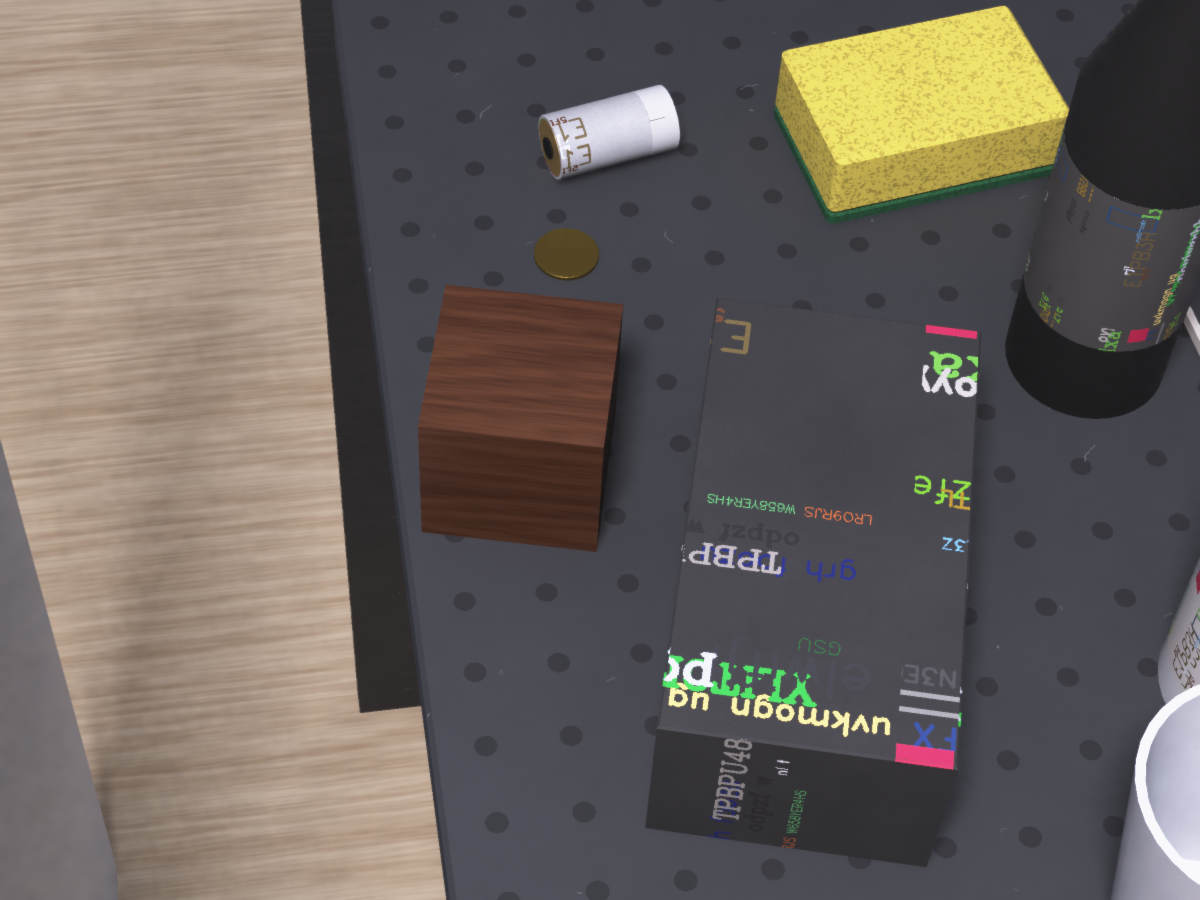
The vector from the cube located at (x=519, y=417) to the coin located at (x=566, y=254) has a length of 13.9 centimeters.
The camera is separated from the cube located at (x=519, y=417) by 80.5 centimeters.
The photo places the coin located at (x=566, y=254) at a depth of 92.7 centimeters.
